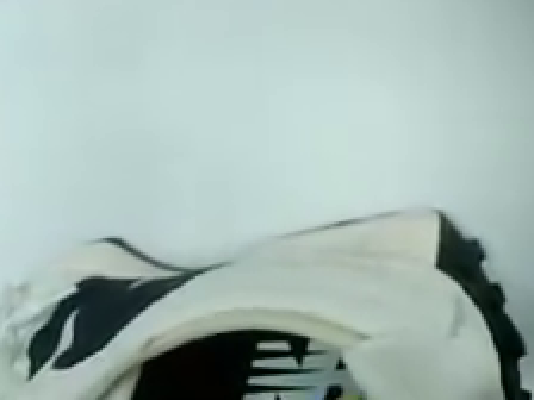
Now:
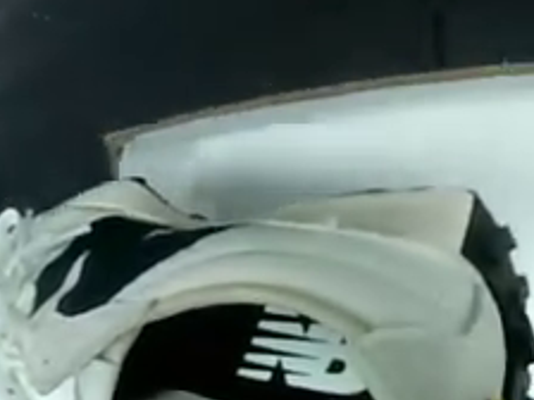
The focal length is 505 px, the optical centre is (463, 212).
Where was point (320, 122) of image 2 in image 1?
out of view
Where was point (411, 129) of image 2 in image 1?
out of view
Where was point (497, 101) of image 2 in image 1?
out of view
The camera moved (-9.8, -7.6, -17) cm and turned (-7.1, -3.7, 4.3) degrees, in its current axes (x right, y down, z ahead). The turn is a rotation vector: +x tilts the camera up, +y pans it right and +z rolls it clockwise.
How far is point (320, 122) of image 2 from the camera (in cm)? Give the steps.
In image 1: out of view, so can't triangulate
Depth ≈ 34.7 cm
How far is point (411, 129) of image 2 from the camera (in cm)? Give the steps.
In image 1: out of view, so can't triangulate
Depth ≈ 34.7 cm
